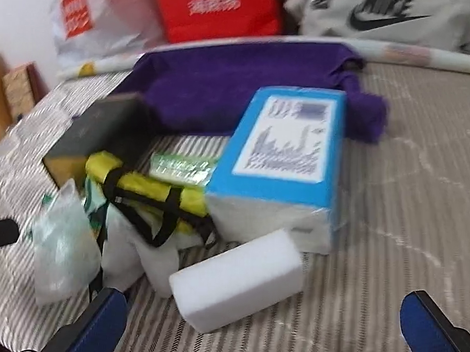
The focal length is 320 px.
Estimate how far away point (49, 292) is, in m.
0.233
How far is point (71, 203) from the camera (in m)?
0.264
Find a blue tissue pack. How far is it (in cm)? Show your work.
Position in the image: (276, 174)
Edge pixels: (218, 162), (338, 172)
Size in pixels = sqrt((338 - 218)^2 + (172 - 162)^2) = 120 px
True size: about 9.0 cm
Depth = focal length * true size / size in pixels = 320 * 9.0 / 120 = 24.0 cm
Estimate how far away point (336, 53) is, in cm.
44.4
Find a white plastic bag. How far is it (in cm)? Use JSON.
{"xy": [67, 254], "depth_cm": 24.2}
